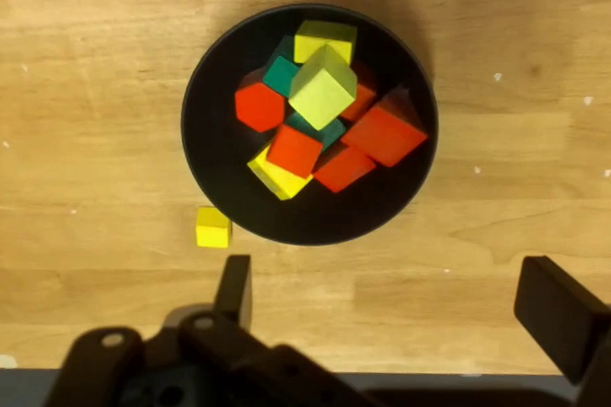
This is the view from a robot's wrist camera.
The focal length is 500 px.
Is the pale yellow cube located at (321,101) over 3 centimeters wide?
Yes

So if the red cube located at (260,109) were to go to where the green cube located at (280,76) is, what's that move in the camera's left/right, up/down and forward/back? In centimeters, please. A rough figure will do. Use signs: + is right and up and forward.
(+2, +2, -2)

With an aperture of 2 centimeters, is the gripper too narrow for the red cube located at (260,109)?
Yes

